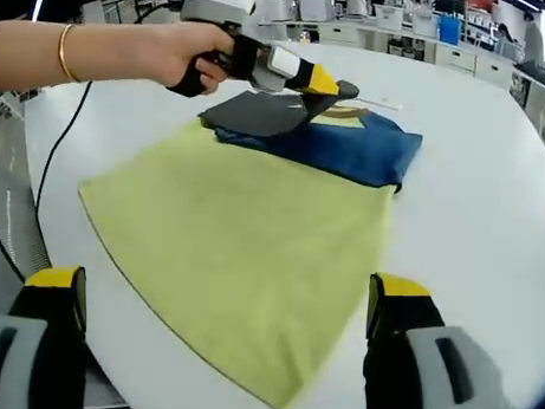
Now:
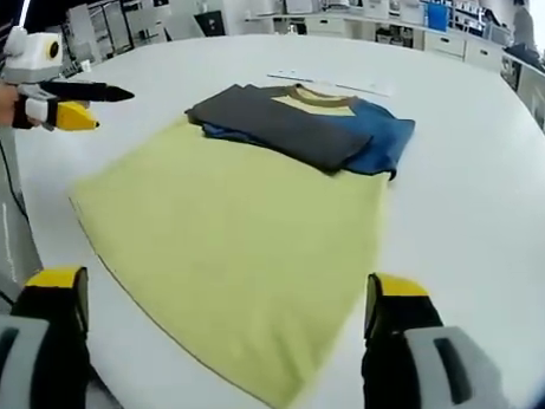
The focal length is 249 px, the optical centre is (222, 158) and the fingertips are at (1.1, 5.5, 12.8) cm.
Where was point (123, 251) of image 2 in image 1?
[131, 247]
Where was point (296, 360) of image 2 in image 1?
[296, 362]
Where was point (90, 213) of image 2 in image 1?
[99, 209]
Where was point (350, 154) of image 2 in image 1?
[358, 165]
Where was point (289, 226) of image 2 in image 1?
[296, 232]
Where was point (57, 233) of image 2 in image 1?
[65, 227]
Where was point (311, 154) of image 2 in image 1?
[320, 163]
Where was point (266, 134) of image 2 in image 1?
[277, 141]
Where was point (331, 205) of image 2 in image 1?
[337, 214]
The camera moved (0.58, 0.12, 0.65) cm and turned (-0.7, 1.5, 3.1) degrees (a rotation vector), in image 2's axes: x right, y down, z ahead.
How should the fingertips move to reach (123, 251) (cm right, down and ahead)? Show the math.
Match in image 1: (131, 247)
Lens distortion: too large to triangulate
Depth by eye ≈ 21.9 cm
Right of the camera ≈ -9.7 cm
Down from the camera ≈ 9.1 cm
From the fingertips = (right, down, depth) − fingertips = (-9.7, 9.1, 21.9) − (1.1, 5.5, 12.8) = (-10.8, 3.6, 9.1) cm
If I closed now, would that point be between the fingertips? no
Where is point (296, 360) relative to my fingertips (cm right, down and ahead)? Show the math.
Match in image 1: (296, 362)
Lens distortion: too large to triangulate
Depth by eye ≈ 11.5 cm
Right of the camera ≈ 4.7 cm
Down from the camera ≈ 12.9 cm
From the fingertips = (right, down, depth) − fingertips = (4.7, 12.9, 11.5) − (1.1, 5.5, 12.8) = (3.6, 7.4, -1.3) cm
If I closed now, would that point be between the fingertips? no
